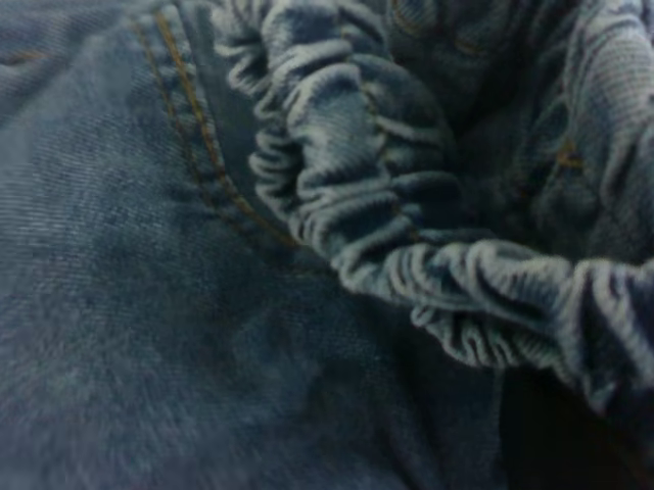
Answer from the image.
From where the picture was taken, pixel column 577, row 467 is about 84 millimeters away.
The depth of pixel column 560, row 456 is 87 millimeters.
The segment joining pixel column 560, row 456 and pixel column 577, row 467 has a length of 3 millimeters.
